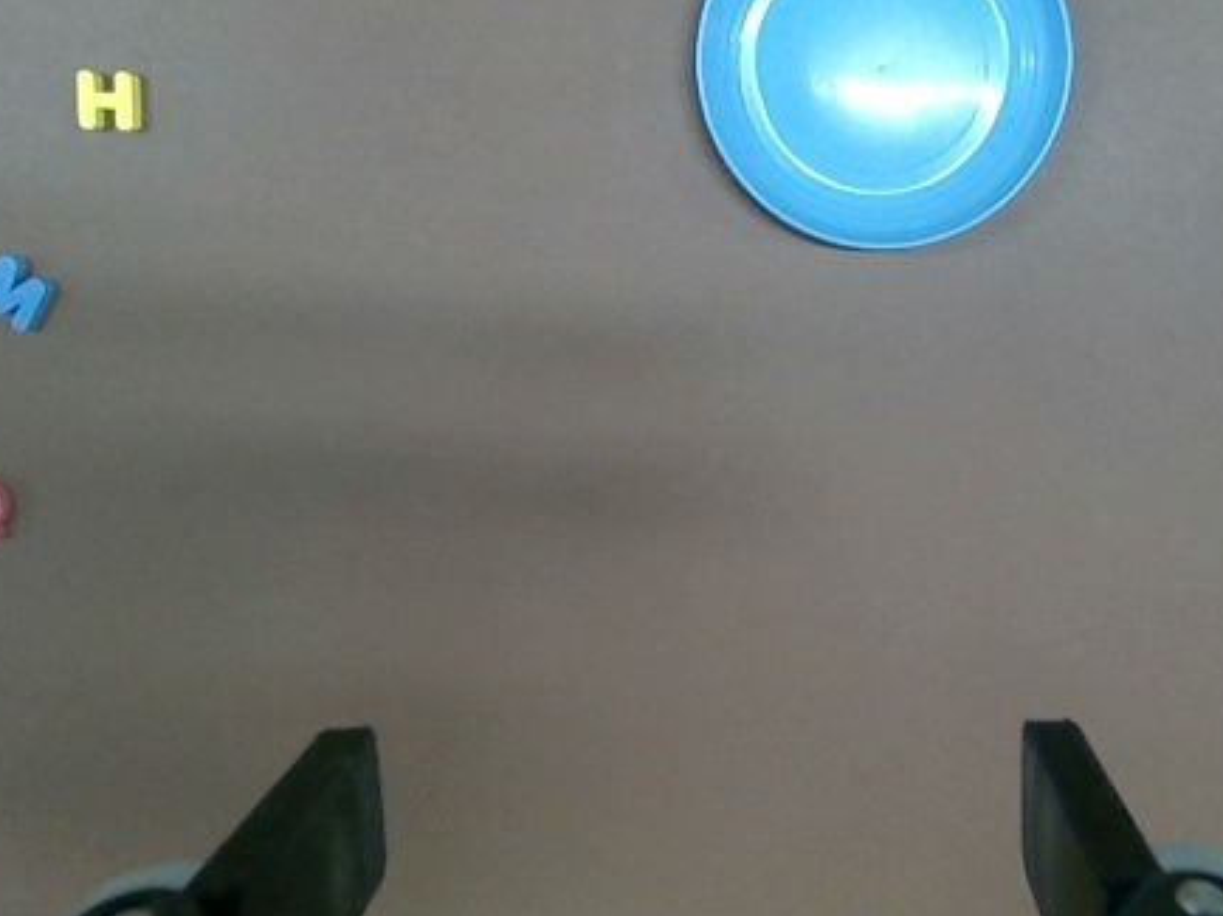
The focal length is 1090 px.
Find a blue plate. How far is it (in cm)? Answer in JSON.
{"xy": [886, 52], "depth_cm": 58.7}
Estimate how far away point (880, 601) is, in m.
0.631
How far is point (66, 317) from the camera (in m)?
0.608
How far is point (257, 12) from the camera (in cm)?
58.8
